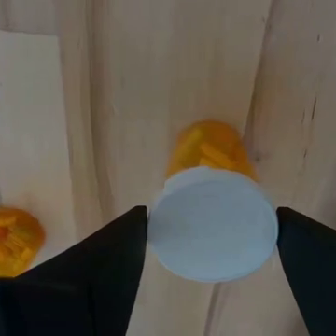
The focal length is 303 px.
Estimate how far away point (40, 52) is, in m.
0.142
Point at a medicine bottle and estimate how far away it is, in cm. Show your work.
Position in the image: (211, 222)
Edge pixels: (150, 232), (256, 182)
Size in pixels = sqrt((256 - 150)^2 + (232 - 182)^2) = 117 px
Actual size: about 3.9 cm
Depth = focal length * actual size / size in pixels = 303 * 3.9 / 117 = 10.1 cm
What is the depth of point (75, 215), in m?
0.185
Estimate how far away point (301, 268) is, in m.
0.088
